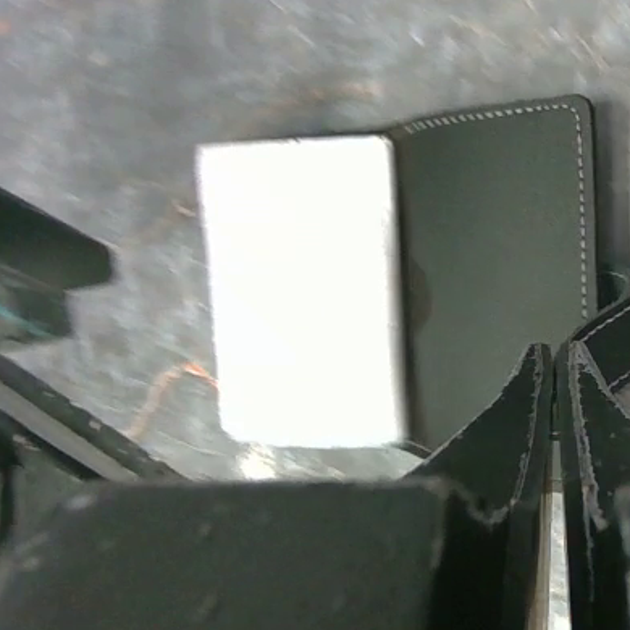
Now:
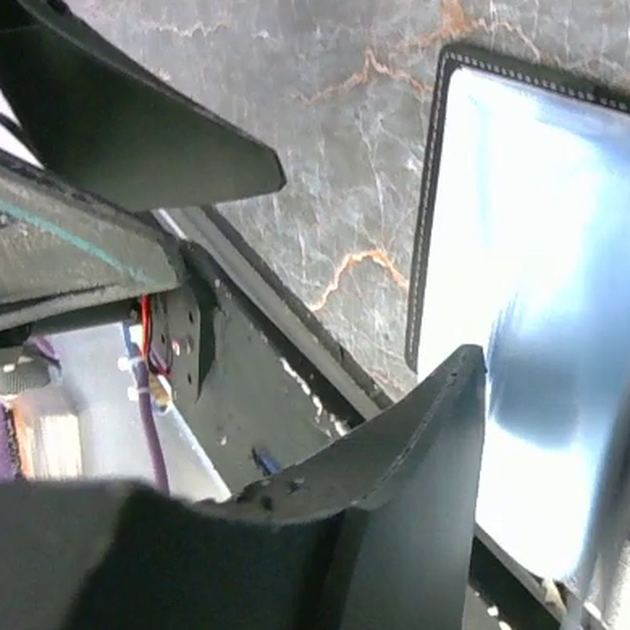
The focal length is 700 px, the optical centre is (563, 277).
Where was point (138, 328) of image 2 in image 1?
out of view
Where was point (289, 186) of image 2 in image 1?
[101, 326]
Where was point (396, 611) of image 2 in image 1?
on the gripper
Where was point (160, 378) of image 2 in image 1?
out of view
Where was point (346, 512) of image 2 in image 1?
on the gripper
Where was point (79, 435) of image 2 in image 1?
out of view
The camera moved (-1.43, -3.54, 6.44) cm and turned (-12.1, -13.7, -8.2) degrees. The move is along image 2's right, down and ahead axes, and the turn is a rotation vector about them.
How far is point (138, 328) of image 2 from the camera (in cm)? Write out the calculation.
In image 1: out of view, so can't triangulate
Estimated depth ≈ 47.2 cm
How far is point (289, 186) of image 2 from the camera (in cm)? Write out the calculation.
In image 1: (101, 326)
Lens distortion: small
With the camera's turn undone = (101, 326) rotated by (12.1, 13.7, 8.2) degrees = (315, 131)
Shift in y = 131 - 186 = -55 px
Pixels from centre = 131 - 277 = -146 px
Depth = (focal length * move down - pixels from centre * move ahead) / shift = (700 * (-3.54) - (-146) * 6.44) / (-55) = (-2478 - (-940.24)) / (-55) = -1537.76 / (-55) = 28.0 cm
